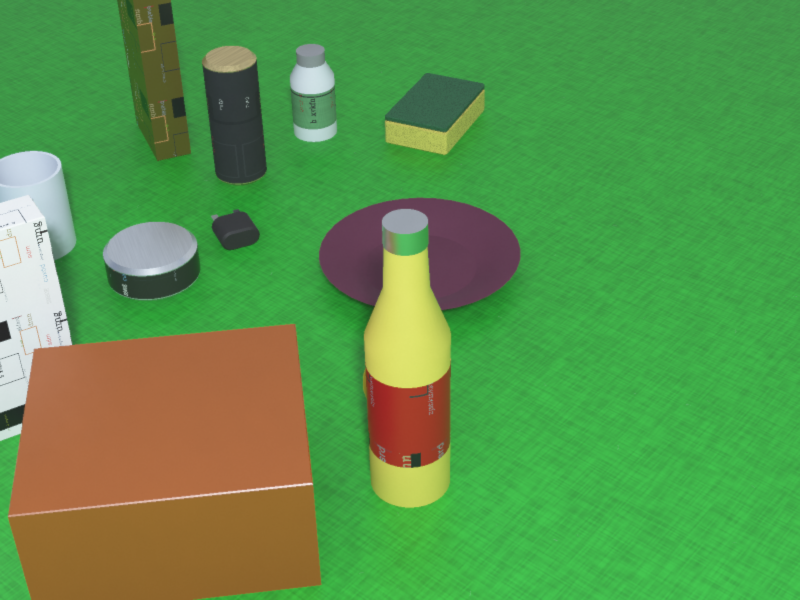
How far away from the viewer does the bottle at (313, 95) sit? Its depth is about 136 centimetres.
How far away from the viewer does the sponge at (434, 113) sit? Its depth is about 137 centimetres.
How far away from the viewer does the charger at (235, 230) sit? Its depth is about 122 centimetres.
